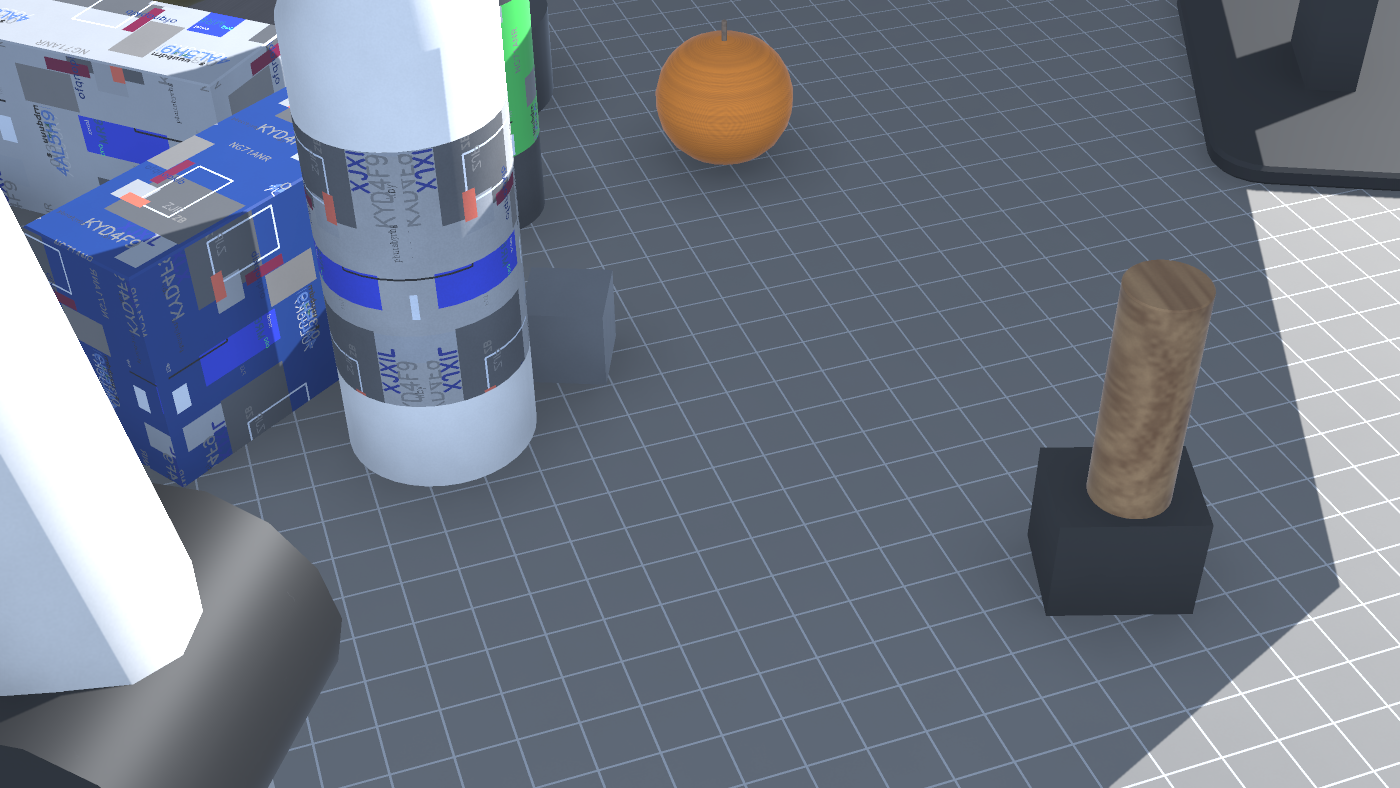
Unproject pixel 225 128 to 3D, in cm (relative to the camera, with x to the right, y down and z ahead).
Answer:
(-19.2, -10.7, 69.3)

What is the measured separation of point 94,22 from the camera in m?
0.782

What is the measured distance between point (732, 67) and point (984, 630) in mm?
330

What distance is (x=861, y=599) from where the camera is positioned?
2.035 feet

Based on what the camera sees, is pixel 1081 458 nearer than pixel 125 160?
Yes

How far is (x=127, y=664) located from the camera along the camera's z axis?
1.140ft

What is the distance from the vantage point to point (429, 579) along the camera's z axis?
63.1cm

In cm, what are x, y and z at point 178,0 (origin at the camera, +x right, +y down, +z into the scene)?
(-28.6, -21.6, 94.1)

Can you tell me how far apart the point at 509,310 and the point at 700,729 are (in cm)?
17.5

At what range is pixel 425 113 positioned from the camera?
0.572 meters

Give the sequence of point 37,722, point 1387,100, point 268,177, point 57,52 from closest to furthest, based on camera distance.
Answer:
point 37,722 < point 268,177 < point 57,52 < point 1387,100

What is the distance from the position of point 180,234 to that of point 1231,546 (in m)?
0.407

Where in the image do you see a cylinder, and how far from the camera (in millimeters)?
[1149,387], 553 millimeters

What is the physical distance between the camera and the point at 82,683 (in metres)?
0.344

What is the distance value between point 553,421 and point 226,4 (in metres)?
0.373

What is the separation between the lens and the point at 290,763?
564 millimetres

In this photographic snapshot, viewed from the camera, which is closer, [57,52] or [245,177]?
[245,177]

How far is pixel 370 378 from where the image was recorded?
0.644 metres
